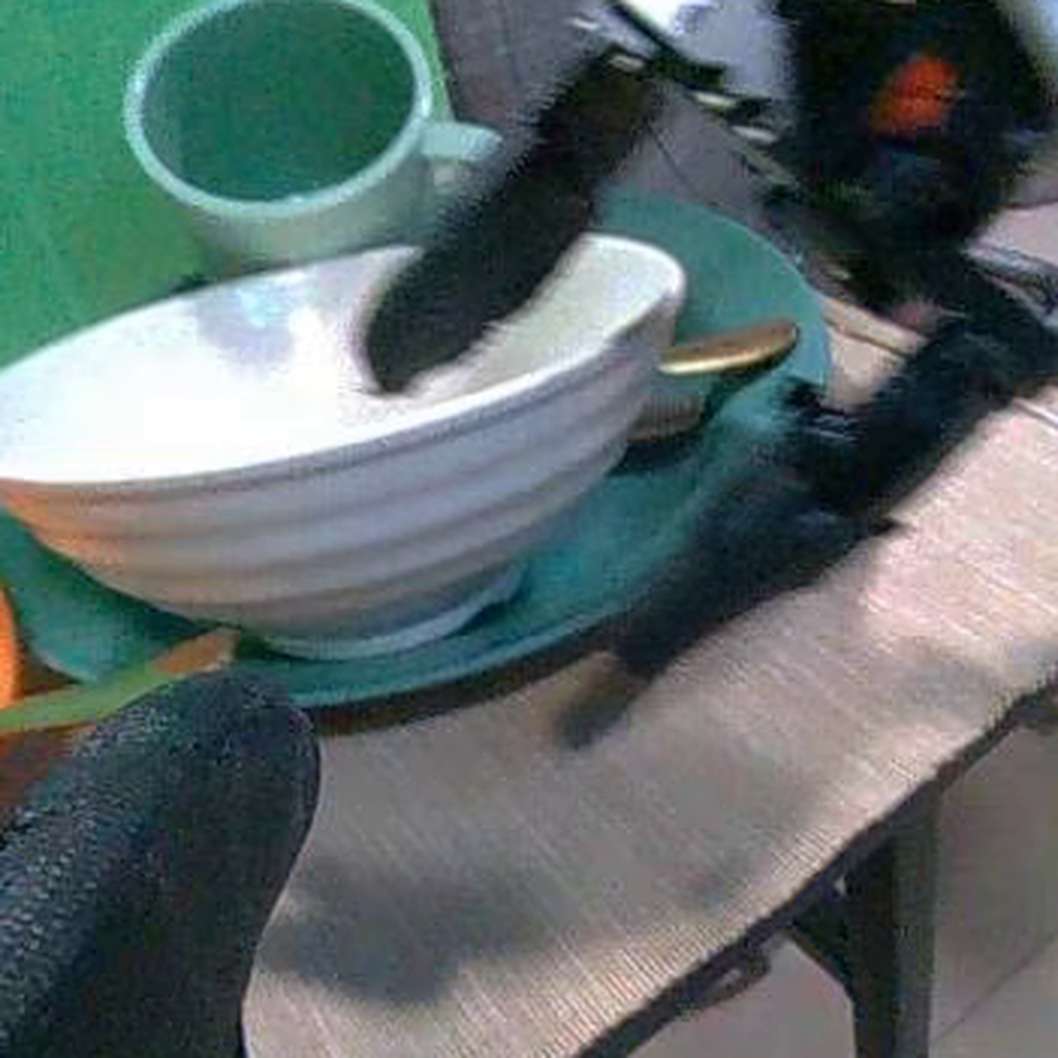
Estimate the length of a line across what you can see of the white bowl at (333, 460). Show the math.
Physical size ≈ 12.0 cm
Endpoints: (30, 526), (646, 393)
Size in the image = √((646 − 30)² + (526 − 393)²) = 630 px
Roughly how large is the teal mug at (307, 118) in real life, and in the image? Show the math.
Physical size ≈ 7.8 cm
Endpoints: (178, 209), (418, 42)
Size in the image = √((418 − 178)² + (209 − 42)²) = 292 px
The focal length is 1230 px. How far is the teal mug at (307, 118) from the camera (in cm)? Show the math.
Distance from the camera = focal length × physical size ÷ size in the image = 1230 × 7.8 ÷ 292 = 32.9 cm
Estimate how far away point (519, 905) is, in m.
0.24
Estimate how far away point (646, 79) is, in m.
0.20
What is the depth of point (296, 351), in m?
0.32
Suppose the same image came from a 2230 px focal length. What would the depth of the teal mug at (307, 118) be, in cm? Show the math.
Distance from the camera = focal length × physical size ÷ size in the image = 2230 × 7.8 ÷ 292 = 59.6 cm
